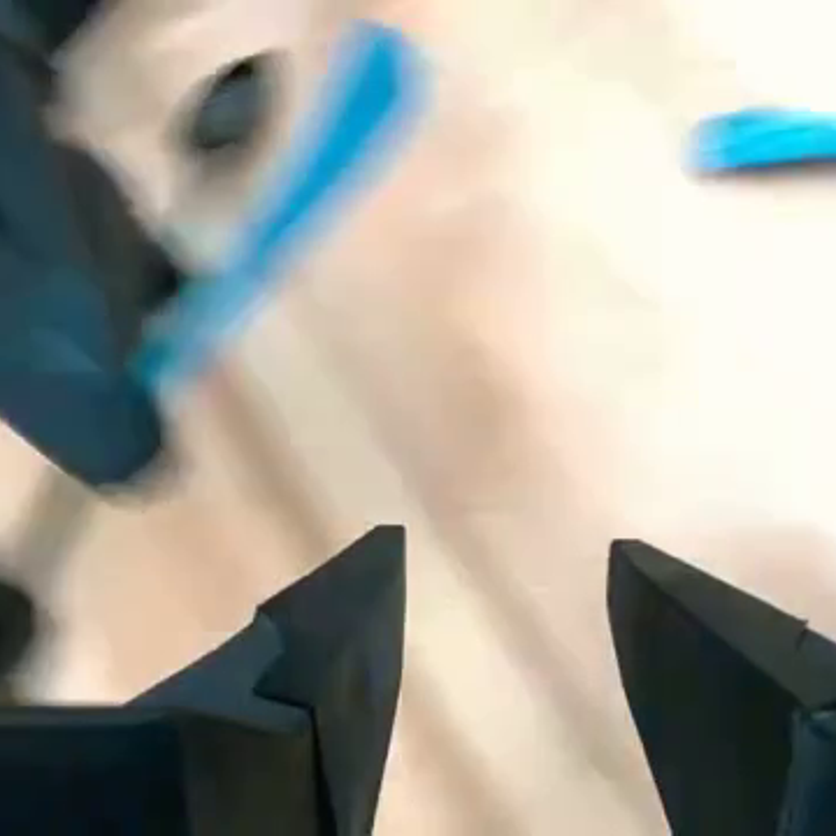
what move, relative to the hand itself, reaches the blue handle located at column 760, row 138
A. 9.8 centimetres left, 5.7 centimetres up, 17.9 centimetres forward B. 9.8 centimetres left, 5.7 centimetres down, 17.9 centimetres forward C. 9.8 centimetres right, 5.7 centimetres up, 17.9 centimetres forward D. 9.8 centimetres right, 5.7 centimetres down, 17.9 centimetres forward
C
